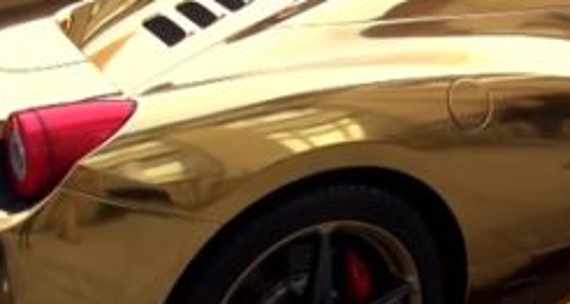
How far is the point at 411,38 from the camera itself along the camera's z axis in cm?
302

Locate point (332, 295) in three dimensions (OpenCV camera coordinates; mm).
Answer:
(110, 329, 2945)

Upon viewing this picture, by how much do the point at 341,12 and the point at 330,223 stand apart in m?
0.52

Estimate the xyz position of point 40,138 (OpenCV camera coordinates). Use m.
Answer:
(-0.48, -0.03, 2.59)

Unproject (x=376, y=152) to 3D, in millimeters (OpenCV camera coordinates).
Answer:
(202, 0, 2812)

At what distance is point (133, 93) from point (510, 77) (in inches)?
36.2

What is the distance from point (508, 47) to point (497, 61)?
0.24 ft

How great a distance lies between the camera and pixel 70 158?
2602 mm

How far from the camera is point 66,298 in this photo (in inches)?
104

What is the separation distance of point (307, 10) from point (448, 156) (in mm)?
482

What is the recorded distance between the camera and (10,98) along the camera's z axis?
8.96 ft

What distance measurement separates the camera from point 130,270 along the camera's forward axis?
2.64m

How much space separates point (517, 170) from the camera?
3056mm

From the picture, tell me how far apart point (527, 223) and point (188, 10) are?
980mm

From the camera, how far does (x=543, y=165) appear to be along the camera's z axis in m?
3.10

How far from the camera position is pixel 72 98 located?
2.71 meters

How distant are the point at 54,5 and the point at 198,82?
0.57 metres

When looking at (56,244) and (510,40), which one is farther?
(510,40)

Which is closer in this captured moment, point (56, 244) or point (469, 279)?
point (56, 244)

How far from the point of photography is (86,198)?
2592 millimetres

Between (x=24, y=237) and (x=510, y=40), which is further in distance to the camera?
(x=510, y=40)
